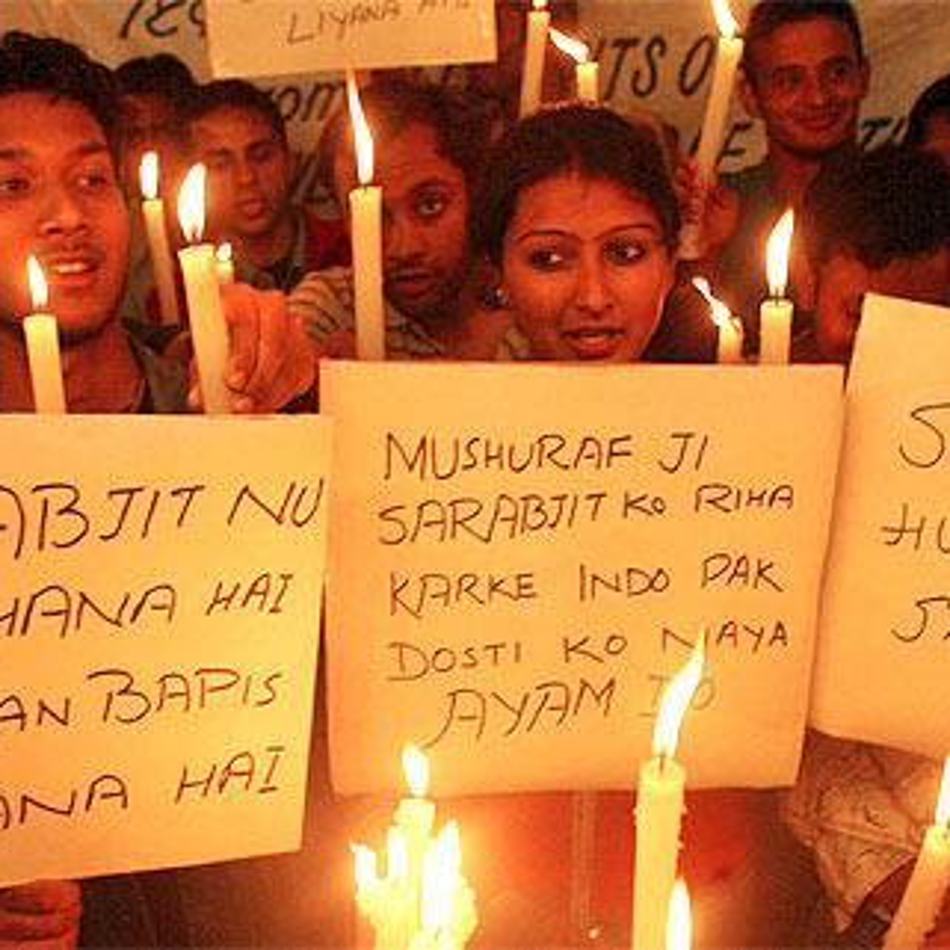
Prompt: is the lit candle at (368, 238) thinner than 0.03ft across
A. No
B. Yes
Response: A. No

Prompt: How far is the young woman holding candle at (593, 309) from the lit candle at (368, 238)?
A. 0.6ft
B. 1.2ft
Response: B. 1.2ft

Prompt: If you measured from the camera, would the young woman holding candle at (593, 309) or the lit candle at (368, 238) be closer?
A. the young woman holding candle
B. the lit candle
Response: B. the lit candle

